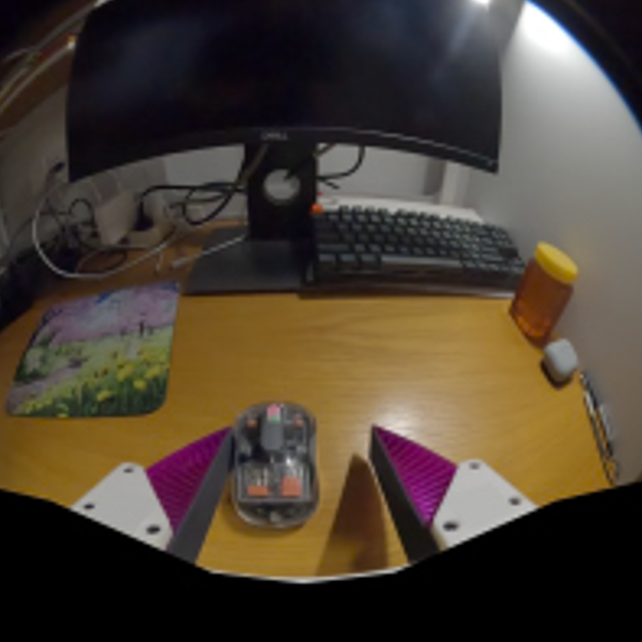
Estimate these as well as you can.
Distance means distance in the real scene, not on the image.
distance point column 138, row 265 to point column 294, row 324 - 0.299 meters
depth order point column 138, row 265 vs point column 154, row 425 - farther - Point column 138, row 265
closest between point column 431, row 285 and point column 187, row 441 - Point column 187, row 441
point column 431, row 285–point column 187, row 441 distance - 0.336 meters
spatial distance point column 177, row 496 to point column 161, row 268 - 0.389 meters
